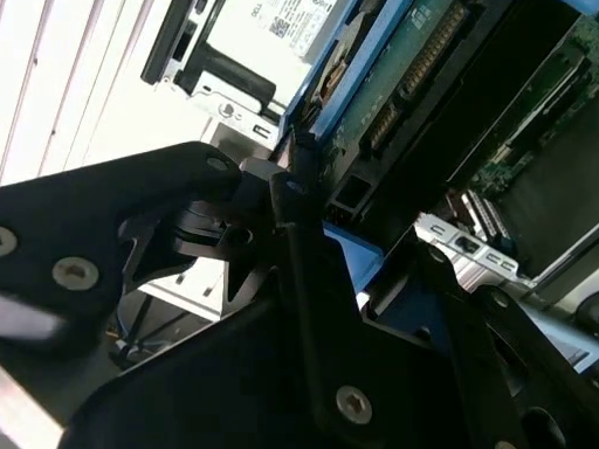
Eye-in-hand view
Of point x=410, y=261 and point x=121, y=375, the one sitting further away is point x=410, y=261.
Point x=337, y=89 is at a depth of 14.9 cm.
Point x=410, y=261 lies at a distance from point x=239, y=277 of about 4.6 cm.
As the crow flies, point x=337, y=89 to point x=315, y=23 is 15.2 cm.
From the lens, point x=115, y=181 is about 8.9 cm away.
